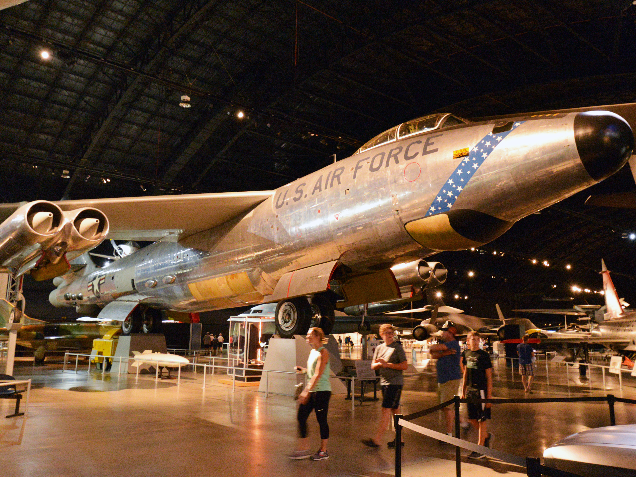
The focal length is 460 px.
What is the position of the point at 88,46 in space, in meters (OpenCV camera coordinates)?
(-9.50, -7.95, 19.57)

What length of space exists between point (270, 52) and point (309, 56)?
181 cm

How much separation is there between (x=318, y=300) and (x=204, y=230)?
3.46 metres

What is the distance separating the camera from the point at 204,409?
351 inches

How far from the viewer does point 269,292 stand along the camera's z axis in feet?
30.2

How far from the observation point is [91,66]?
20842 mm

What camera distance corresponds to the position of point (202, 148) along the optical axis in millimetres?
26831

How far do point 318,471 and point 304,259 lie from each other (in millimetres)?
3789

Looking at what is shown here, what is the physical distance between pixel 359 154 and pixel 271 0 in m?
13.3

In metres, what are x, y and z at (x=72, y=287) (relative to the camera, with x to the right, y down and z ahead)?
(-8.34, 1.66, 16.15)

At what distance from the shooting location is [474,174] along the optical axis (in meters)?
5.88

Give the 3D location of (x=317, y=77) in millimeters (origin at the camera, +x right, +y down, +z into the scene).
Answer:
(-26, -7471, 21547)

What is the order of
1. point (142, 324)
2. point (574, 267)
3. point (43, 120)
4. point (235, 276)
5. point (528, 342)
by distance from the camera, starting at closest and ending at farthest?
point (235, 276)
point (142, 324)
point (528, 342)
point (43, 120)
point (574, 267)

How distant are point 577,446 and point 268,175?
1099 inches

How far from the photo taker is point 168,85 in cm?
1903

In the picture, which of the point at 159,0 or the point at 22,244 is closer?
the point at 22,244

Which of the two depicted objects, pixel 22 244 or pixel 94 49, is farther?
pixel 94 49

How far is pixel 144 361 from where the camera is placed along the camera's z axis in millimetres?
13725

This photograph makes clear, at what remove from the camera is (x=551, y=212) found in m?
35.1

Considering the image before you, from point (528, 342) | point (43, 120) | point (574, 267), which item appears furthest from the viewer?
point (574, 267)

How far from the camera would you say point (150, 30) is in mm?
19248

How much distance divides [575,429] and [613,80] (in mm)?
18946

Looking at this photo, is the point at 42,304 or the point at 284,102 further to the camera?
the point at 42,304
